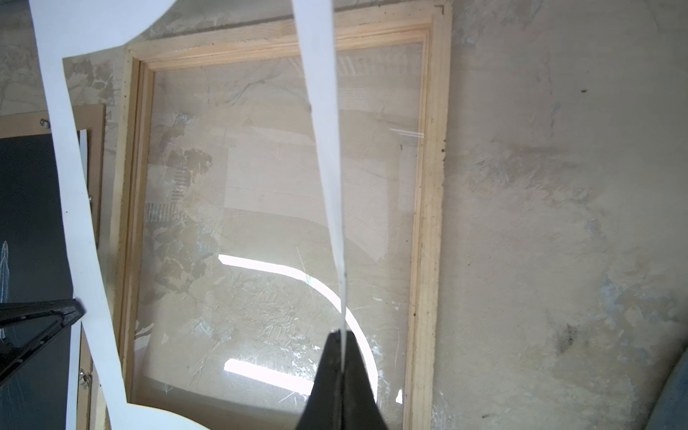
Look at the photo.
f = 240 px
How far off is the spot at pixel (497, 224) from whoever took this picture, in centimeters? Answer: 18.9 cm
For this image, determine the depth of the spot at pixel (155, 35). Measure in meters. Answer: 0.284 m
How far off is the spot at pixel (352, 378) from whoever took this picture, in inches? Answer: 2.8 in
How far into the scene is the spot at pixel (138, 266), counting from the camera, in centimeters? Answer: 27.4 cm
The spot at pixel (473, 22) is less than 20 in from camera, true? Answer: yes
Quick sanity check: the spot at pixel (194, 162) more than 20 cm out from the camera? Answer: yes
